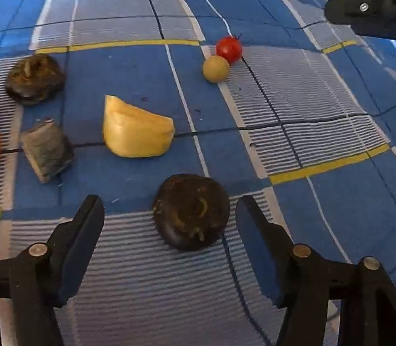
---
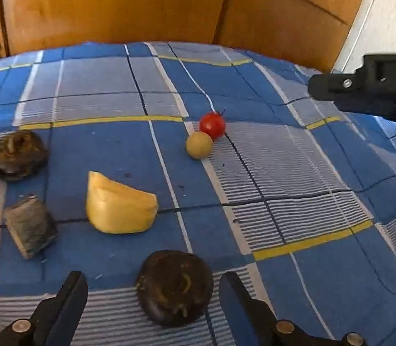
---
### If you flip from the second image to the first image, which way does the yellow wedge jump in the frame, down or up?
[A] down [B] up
[B]

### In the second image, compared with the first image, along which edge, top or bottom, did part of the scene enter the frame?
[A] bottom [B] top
[B]

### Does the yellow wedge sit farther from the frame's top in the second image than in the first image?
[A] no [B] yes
[B]

